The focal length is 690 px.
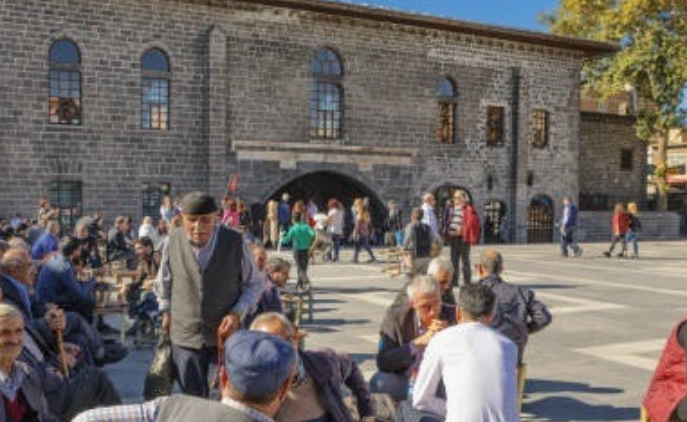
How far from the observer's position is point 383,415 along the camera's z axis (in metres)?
4.61

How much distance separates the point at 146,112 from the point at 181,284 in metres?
18.0

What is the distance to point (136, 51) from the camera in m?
21.1

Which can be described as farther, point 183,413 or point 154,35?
point 154,35

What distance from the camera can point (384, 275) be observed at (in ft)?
52.6

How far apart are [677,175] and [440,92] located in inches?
1304

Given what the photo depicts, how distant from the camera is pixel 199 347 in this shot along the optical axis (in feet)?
14.7

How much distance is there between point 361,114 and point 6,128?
38.8 ft

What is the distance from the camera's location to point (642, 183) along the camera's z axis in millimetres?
35429

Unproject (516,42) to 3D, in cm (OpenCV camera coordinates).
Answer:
(699, -683, 2846)

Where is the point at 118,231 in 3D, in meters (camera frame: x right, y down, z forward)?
(-4.54, 0.42, 13.66)

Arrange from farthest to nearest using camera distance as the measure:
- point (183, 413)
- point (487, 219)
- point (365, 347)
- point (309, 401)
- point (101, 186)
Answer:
point (487, 219)
point (101, 186)
point (365, 347)
point (309, 401)
point (183, 413)

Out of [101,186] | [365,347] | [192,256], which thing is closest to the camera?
[192,256]

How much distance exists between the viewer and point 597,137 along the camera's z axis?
111ft

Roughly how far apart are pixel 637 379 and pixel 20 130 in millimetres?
17750

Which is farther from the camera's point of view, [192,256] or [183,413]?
[192,256]

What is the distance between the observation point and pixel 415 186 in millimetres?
26229

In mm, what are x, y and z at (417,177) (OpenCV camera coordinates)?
(2775, -1259, 26284)

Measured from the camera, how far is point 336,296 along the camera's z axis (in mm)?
12610

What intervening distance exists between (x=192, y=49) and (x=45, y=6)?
14.7ft

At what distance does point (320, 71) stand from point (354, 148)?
2.98 m

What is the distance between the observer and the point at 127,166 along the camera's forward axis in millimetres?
20988

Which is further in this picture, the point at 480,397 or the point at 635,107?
the point at 635,107
